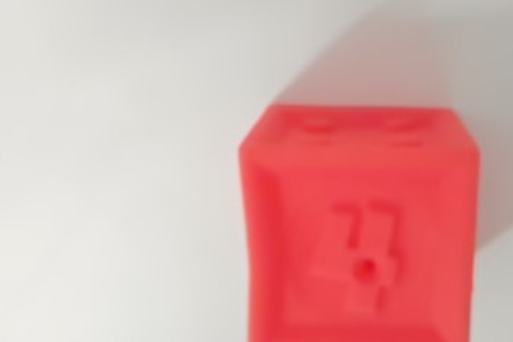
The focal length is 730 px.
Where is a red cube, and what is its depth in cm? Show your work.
Pixel: (361, 195)
Endpoints: (248, 231), (474, 234)
Size in the image = √((474 − 248)² + (234 − 231)²) = 226 px
Physical size ≈ 5.3 cm
Distance from the camera = focal length × physical size ÷ size in the image = 730 × 5.3 ÷ 226 = 17.1 cm
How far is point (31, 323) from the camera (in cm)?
23.5
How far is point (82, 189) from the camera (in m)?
0.222
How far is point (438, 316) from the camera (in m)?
0.178
